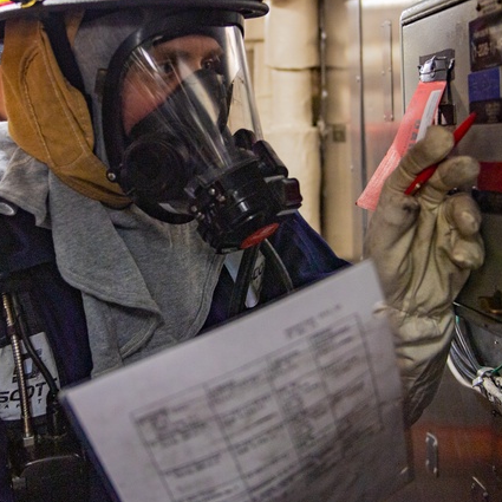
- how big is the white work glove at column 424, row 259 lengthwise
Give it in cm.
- roughly 25 centimeters
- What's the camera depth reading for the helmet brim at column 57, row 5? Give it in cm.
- roughly 84 centimeters
